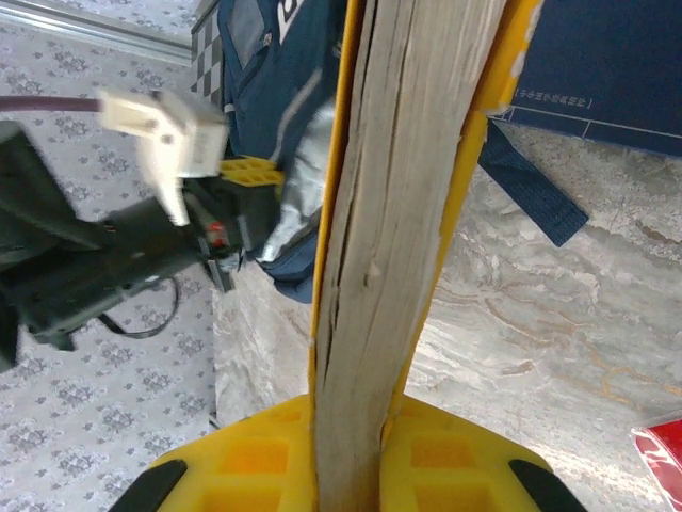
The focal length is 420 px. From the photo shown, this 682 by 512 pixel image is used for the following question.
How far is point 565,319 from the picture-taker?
0.799 feet

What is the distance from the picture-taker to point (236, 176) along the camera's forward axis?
0.998 ft

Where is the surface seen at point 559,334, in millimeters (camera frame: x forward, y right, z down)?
(246, 130, 46)

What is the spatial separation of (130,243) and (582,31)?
29.3 centimetres

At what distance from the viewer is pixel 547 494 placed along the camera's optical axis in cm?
5.5

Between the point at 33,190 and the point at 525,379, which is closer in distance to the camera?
the point at 33,190

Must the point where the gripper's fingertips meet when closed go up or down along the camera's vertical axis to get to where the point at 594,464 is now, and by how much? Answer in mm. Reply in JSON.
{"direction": "down", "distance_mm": 81}

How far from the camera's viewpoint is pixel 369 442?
0.063m

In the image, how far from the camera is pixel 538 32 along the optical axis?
24.1cm

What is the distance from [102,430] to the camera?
2.354ft

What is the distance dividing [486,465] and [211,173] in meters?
0.256

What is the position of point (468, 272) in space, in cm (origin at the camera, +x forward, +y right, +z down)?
(30.0, 9.1, 1.2)

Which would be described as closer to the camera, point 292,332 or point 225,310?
point 292,332

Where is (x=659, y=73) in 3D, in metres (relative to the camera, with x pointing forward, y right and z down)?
(0.195, 0.150, -0.087)

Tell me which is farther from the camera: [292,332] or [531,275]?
[292,332]

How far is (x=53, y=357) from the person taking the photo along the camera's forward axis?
2.242ft

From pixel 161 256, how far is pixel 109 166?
58.4cm

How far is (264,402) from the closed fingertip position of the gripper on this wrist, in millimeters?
552

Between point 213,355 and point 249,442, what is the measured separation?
80.7 centimetres

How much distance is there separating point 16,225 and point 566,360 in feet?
1.031

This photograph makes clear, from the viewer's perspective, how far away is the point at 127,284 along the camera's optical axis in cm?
27.1

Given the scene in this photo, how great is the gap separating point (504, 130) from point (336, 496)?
265 millimetres

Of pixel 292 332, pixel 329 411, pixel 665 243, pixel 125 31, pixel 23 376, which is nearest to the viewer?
pixel 329 411

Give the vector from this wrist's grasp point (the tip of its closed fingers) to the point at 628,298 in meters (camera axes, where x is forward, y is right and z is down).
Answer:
(0.123, 0.149, -0.014)

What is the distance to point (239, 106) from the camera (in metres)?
0.496

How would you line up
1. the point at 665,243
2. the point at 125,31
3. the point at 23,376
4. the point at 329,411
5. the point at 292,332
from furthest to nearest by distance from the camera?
1. the point at 125,31
2. the point at 23,376
3. the point at 292,332
4. the point at 665,243
5. the point at 329,411

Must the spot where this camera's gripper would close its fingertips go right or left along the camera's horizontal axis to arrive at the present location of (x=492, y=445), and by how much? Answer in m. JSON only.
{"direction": "right", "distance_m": 0.023}
